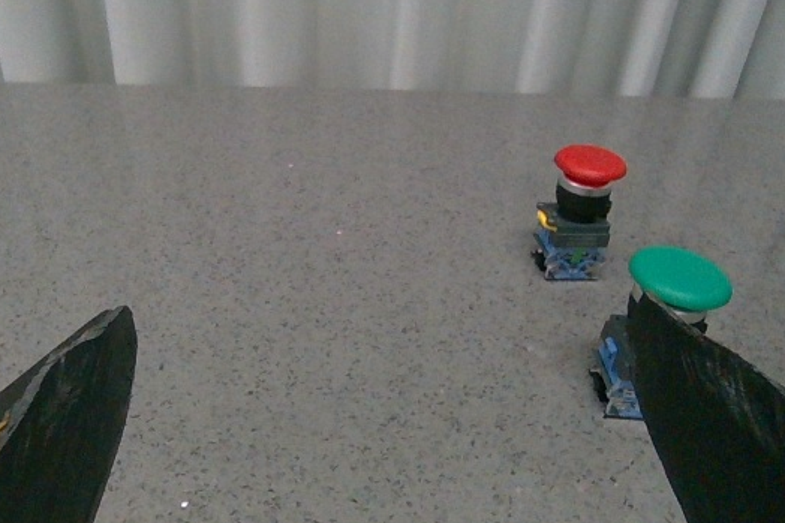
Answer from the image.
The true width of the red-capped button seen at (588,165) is 4 centimeters.
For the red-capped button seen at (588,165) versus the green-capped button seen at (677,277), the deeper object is the red-capped button.
